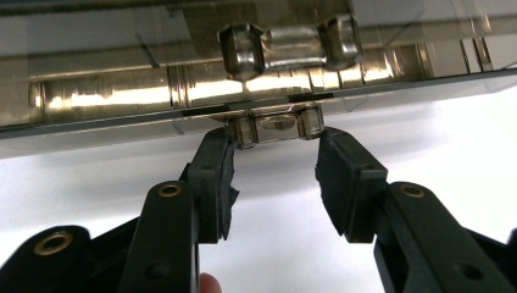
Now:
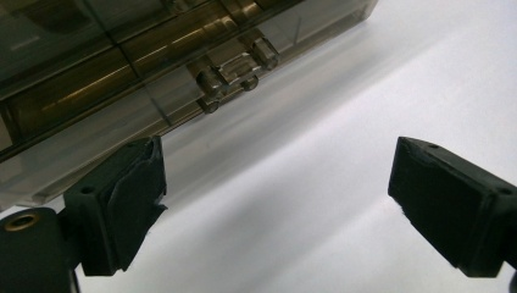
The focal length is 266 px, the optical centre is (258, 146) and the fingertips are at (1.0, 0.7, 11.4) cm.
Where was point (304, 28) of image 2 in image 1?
[364, 105]
